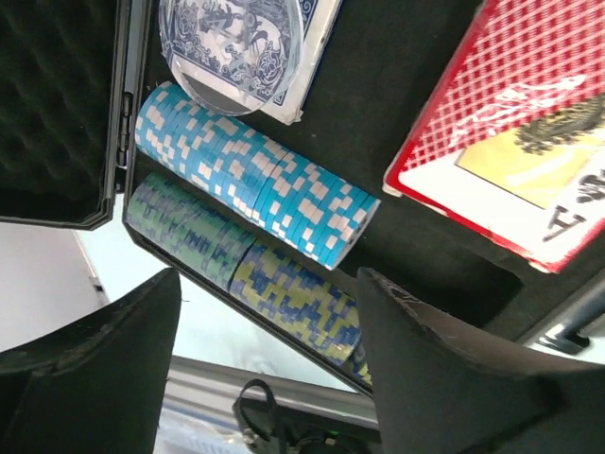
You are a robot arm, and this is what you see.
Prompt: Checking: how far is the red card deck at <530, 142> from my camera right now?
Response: 13 cm

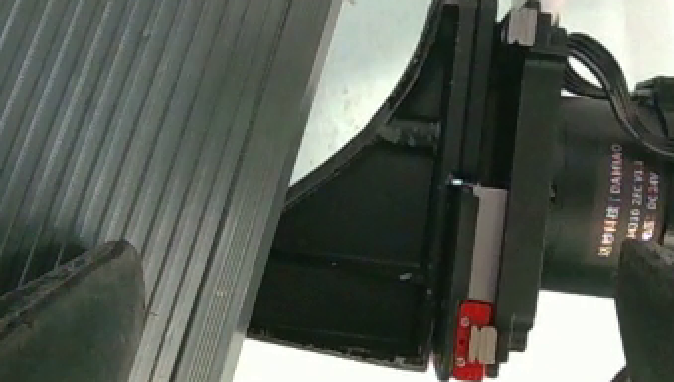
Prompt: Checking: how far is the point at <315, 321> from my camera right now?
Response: 23 cm

